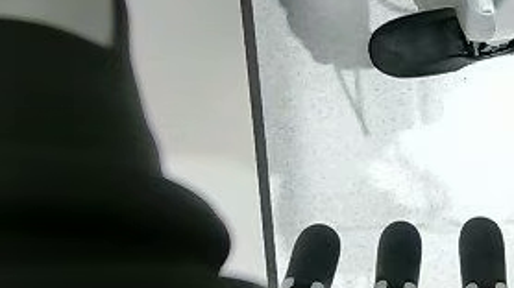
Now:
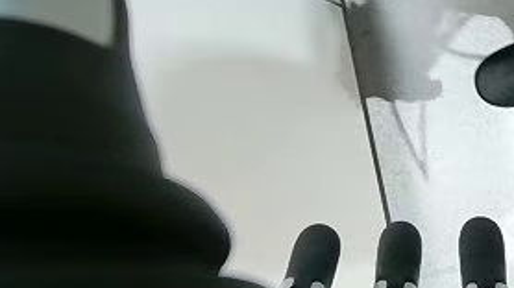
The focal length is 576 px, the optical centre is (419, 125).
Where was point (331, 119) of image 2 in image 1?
[201, 60]
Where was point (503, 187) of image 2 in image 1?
[383, 155]
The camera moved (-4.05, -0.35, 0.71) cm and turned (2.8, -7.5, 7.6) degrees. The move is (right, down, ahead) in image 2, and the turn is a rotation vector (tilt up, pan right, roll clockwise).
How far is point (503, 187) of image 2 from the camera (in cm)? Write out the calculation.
Same point in image 1: (383, 155)
Lens distortion: small
Corrected for the turn = (383, 155) rotated by (-2.8, 7.5, -7.6) degrees = (464, 183)
Parallax in x = 464 − 503 = -39 px
Pixels from centre = 464 − 419 = 45 px
Depth = (focal length × move right − pixels from centre × move ahead) / parallax = (576 × (-4.05) − 45 × 0.71) / (-39) = (-2332.8 − 31.95) / (-39) = -2364.75 / (-39) = 60.6 cm
